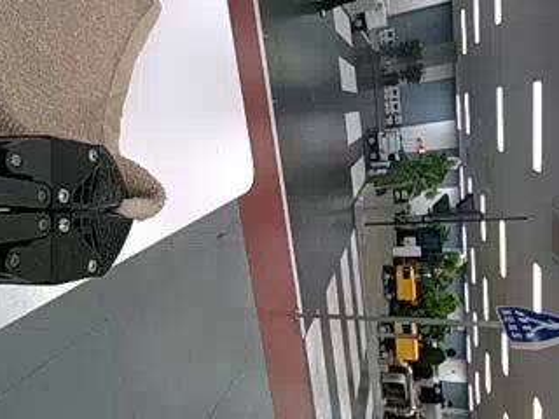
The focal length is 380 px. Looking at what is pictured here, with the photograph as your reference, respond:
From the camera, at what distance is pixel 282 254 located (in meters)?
3.13

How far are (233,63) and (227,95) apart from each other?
2.16 inches

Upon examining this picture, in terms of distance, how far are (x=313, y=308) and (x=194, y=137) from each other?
3617 mm

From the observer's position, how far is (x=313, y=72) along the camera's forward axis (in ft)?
15.00

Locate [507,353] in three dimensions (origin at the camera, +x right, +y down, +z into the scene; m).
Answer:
(4.963, 3.153, 8.544)

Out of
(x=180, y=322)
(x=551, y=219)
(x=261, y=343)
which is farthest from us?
(x=551, y=219)

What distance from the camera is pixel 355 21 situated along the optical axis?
836.2 cm

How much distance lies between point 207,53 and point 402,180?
8.65m

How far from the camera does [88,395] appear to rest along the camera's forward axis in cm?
121.7

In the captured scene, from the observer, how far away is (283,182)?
328.1cm

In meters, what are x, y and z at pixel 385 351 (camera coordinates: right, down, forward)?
(2.082, 2.829, 7.652)

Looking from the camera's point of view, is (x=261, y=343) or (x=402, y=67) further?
(x=402, y=67)

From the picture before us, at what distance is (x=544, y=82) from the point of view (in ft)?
17.18

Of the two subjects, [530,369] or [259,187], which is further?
[530,369]

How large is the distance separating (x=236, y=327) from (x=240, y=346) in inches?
5.25

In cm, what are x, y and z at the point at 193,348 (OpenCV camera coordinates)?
(-42.5, 67.8, 182.8)

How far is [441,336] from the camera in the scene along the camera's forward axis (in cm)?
957.2

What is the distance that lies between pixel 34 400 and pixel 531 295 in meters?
7.29

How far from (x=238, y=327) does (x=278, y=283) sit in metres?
0.74

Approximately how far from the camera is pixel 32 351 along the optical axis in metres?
1.04

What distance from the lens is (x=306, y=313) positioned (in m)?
3.63

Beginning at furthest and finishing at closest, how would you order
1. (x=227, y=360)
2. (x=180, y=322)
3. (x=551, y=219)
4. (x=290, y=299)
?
(x=551, y=219)
(x=290, y=299)
(x=227, y=360)
(x=180, y=322)

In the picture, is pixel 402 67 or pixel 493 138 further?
pixel 402 67
